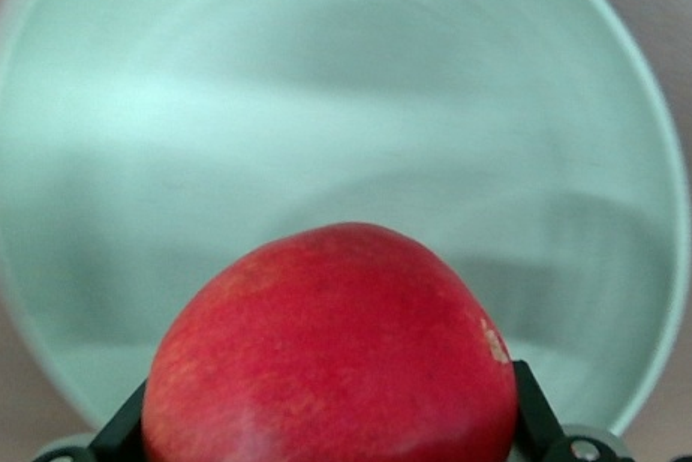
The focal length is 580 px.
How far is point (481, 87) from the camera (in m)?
0.176
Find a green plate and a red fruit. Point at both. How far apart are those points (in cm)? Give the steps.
Green plate: pixel (276, 41), depth ~ 18.5 cm
Red fruit: pixel (333, 390), depth ~ 10.5 cm
Offset in the image plane ~ 8.5 cm
Depth offset = 18.5 - 10.5 = 8.0 cm
Straight-line distance = sqrt(offset in the image plane**2 + depth offset**2) = sqrt(8.5**2 + 8.0**2) = 11.7 cm
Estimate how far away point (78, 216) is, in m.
0.214
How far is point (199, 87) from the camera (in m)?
0.195
